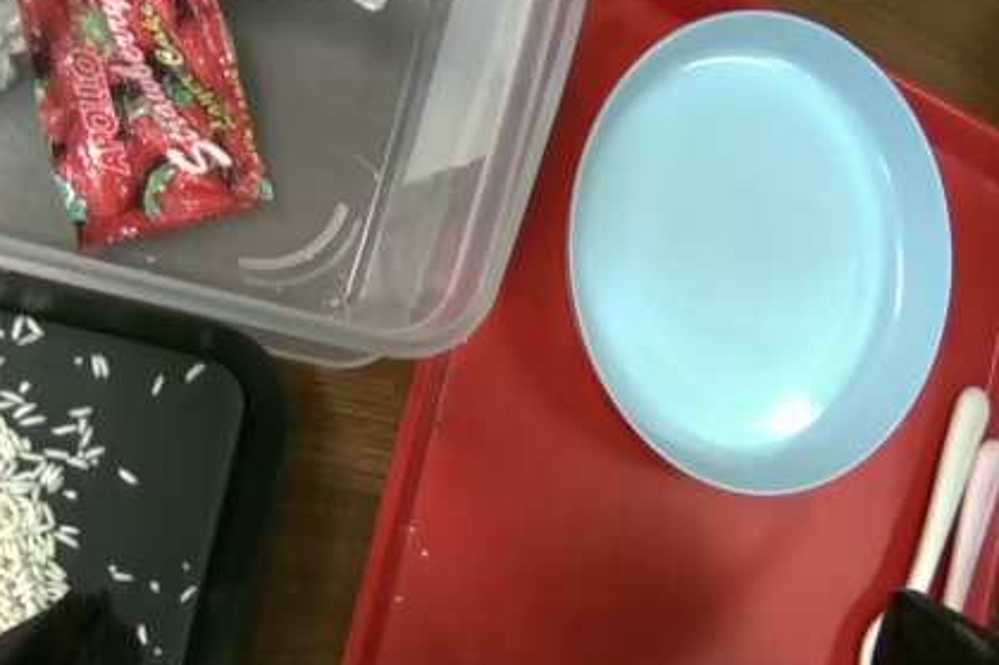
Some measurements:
Identify whether the black tray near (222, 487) is left or right of the gripper in the image. left
Is the plate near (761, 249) to the gripper's left or to its right? right
Suppose you drive the end effector forward by 20 inches. Would you still come up short of the plate? Yes or no? no
how far ahead along the gripper direction is the black tray
I need it in inches. Just the number. 5.0
